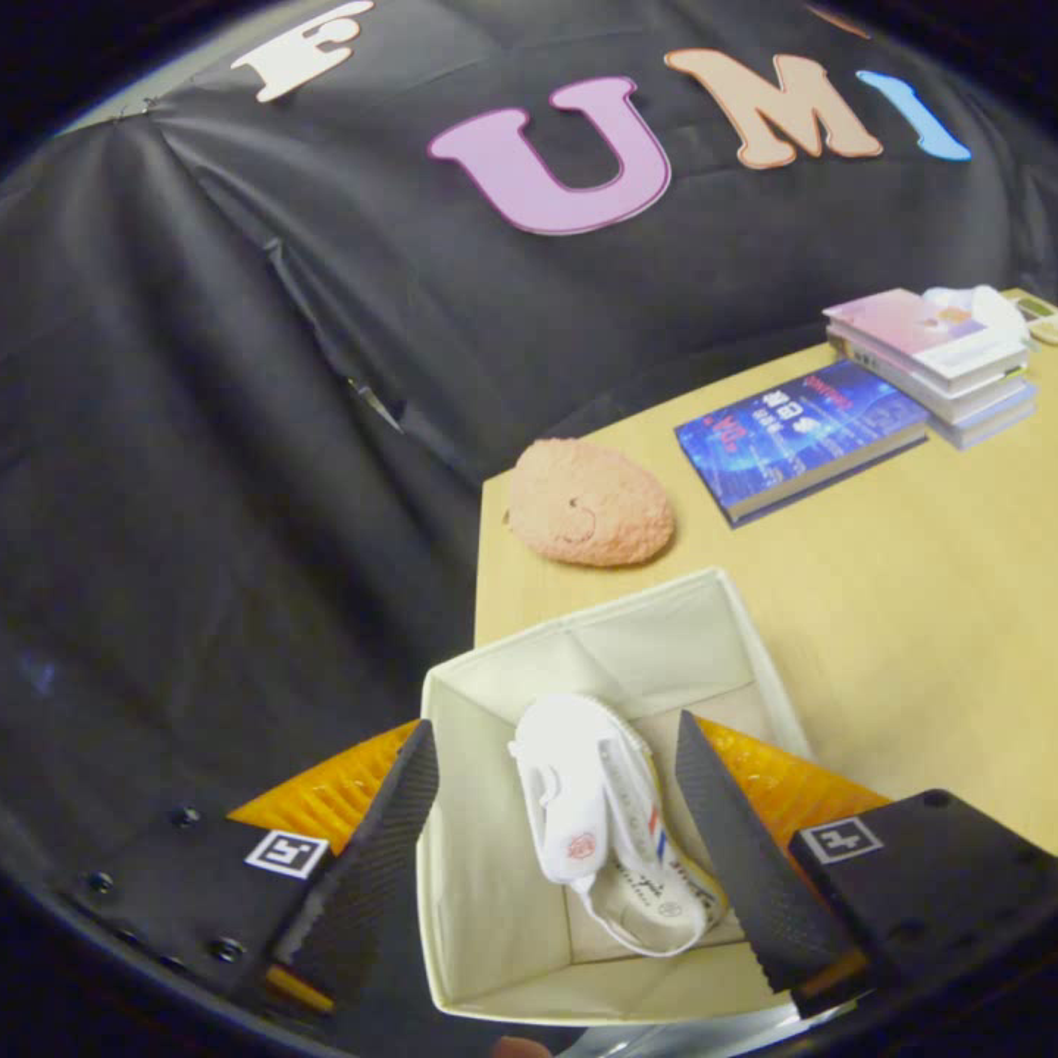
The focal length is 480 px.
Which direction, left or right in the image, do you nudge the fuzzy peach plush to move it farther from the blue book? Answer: Left.
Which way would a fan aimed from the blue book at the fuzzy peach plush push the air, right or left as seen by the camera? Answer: Left.
